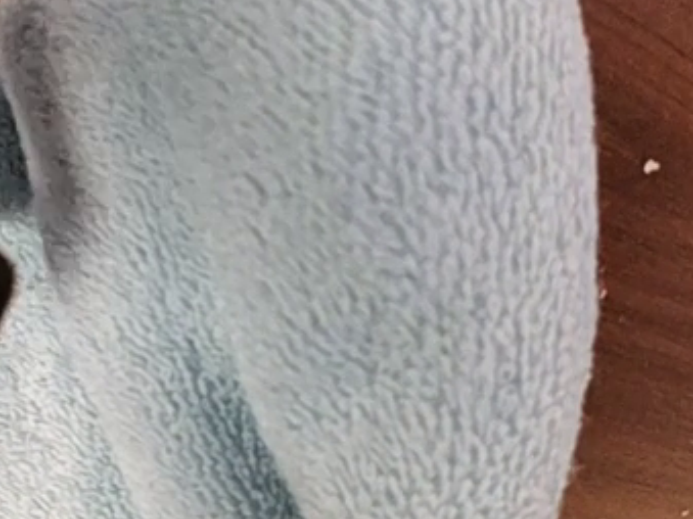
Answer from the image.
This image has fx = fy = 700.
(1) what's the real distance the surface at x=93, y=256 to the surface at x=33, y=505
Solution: 49 mm
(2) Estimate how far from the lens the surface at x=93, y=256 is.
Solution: 84 mm
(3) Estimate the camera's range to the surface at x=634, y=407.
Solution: 126 mm
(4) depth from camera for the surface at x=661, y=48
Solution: 121 mm
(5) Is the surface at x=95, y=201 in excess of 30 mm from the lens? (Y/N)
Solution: Y
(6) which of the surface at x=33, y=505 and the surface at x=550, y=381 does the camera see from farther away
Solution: the surface at x=33, y=505
